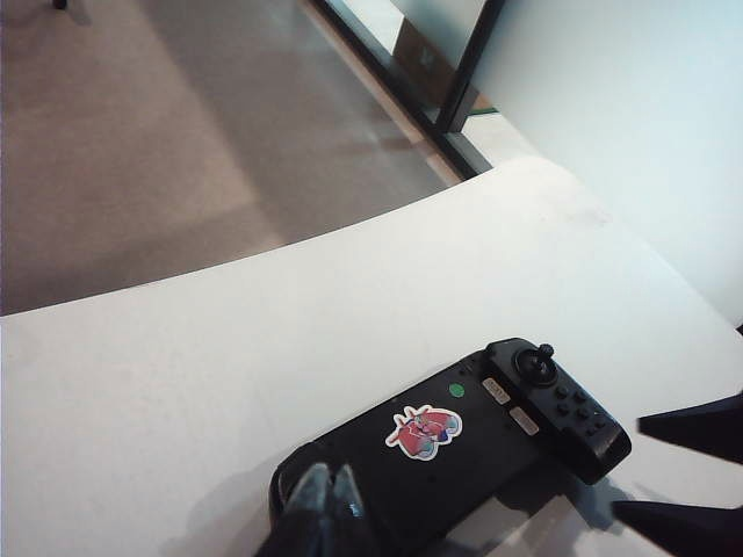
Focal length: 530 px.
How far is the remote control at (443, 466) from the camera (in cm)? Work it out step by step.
Physical size ≈ 8.0 cm
Endpoints: (403, 391), (469, 512)
Apparent size = sqrt((469 - 403)^2 + (512 - 391)^2) = 138 px
Depth = focal length * physical size / apparent size = 530 * 8.0 / 138 = 30.7 cm
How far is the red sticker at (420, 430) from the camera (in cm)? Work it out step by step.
Physical size ≈ 3.6 cm
Endpoints: (394, 420), (450, 441)
Apparent size = sqrt((450 - 394)^2 + (441 - 420)^2) = 60 px
Depth = focal length * physical size / apparent size = 530 * 3.6 / 60 = 31.8 cm
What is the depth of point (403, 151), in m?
1.711
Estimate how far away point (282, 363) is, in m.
0.350
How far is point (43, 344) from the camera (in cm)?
30.7
